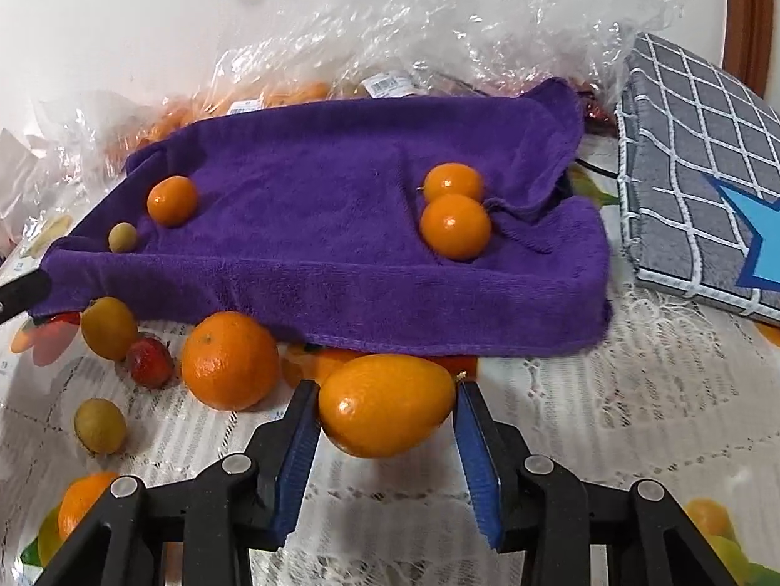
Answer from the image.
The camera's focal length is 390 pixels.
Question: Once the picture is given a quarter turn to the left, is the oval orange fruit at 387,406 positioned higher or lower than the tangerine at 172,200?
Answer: higher

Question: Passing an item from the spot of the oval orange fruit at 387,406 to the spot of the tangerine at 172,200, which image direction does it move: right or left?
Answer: left

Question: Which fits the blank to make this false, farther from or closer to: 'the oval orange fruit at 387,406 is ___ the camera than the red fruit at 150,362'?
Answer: farther from

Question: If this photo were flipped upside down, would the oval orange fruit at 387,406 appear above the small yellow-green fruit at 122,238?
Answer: yes

